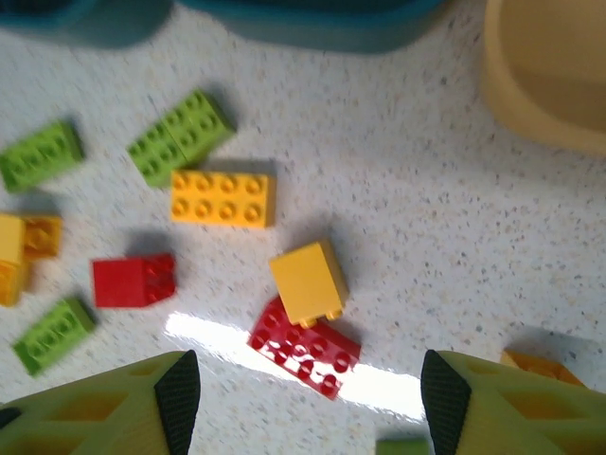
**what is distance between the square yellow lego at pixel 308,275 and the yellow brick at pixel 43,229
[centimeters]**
20.0 centimeters

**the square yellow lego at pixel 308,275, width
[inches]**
1.5 inches

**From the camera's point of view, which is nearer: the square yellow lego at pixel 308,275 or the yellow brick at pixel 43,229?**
the square yellow lego

